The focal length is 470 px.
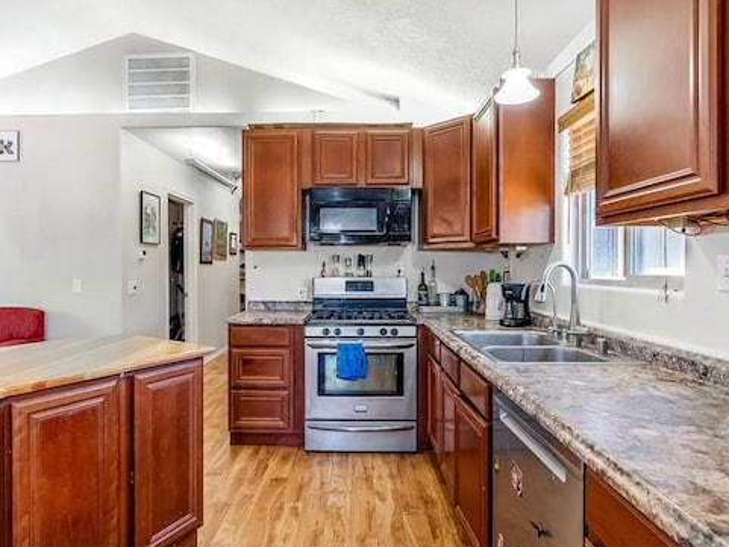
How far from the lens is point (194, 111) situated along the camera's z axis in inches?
157

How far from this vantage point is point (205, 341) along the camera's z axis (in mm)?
5899

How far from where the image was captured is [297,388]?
10.5ft

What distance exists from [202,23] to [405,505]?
3.46 m

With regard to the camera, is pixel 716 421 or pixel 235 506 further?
pixel 235 506

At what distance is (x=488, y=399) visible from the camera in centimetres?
172

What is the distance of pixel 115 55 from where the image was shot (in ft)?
13.0

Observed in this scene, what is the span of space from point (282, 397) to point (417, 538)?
4.51ft

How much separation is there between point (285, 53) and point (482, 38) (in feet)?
5.23

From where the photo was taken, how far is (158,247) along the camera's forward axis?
4.68 meters

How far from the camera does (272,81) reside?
13.1ft

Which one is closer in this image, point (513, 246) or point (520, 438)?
point (520, 438)

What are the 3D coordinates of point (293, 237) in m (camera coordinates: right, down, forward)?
(-0.54, -0.27, 3.52)

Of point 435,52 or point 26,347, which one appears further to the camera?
point 435,52

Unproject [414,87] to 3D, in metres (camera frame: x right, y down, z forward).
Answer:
(0.37, -1.39, 3.60)

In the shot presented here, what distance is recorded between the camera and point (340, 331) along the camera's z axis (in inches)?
123

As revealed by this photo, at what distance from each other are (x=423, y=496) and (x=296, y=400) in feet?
3.53

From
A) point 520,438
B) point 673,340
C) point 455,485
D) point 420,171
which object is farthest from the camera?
point 420,171

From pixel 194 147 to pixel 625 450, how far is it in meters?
4.92

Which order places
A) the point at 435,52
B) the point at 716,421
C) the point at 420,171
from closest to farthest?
the point at 716,421, the point at 435,52, the point at 420,171

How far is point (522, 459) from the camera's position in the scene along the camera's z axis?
54.7 inches

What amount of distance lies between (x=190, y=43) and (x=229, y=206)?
3395mm

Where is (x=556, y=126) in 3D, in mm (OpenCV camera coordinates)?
(1056, -809, 2694)
